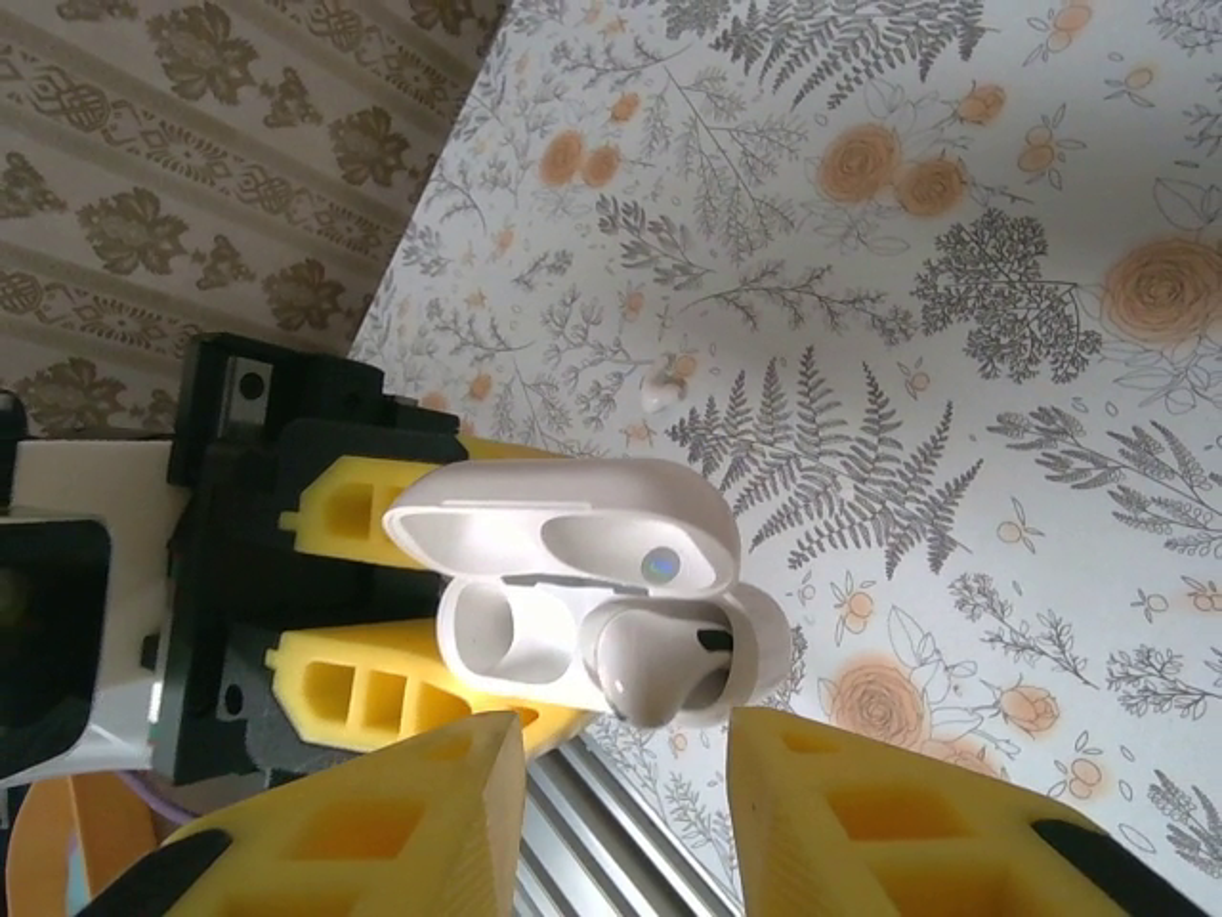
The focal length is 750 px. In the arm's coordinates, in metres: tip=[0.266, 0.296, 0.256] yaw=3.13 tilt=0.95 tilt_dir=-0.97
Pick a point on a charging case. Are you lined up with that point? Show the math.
Charging case: pixel (545, 543)
Where the gripper would land if it went straight down: (682, 735)
Error right in the picture ≈ -0.014 m
Error up in the picture ≈ 0.027 m
Picture right, in the arm's axes = (cos(yaw), sin(yaw)) = (cos(3.13), sin(3.13)) = (-1.000, 0.012)
Picture up, in the arm's axes = (-sin(yaw), cos(yaw)) = (-0.012, -1.000)
Move = error right × picture right + error up × picture up = -0.014 × (-1.000, 0.012) + 0.027 × (-0.012, -1.000) = (0.014, -0.027) m
Target = tip + move = (0.266, 0.296) + (0.014, -0.027) = (0.280, 0.269) m
Length of the move = √(0.014² + (-0.027)²) = 0.030 m
Lined up (within 0.02 m)? 0.030 ≥ 0.02, so no
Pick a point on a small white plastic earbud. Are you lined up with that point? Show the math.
Small white plastic earbud: pixel (655, 658)
Where the gripper would land if it went straight down: (682, 735)
Error right in the picture ≈ -0.002 m
Error up in the picture ≈ 0.011 m
Picture right, in the arm's axes = (cos(yaw), sin(yaw)) = (cos(3.13), sin(3.13)) = (-1.000, 0.012)
Picture up, in the arm's axes = (-sin(yaw), cos(yaw)) = (-0.012, -1.000)
Move = error right × picture right + error up × picture up = -0.002 × (-1.000, 0.012) + 0.011 × (-0.012, -1.000) = (0.002, -0.011) m
Target = tip + move = (0.266, 0.296) + (0.002, -0.011) = (0.268, 0.285) m
Length of the move = √(0.002² + (-0.011)²) = 0.011 m
Lined up (within 0.02 m)? 0.011 < 0.02, so yes
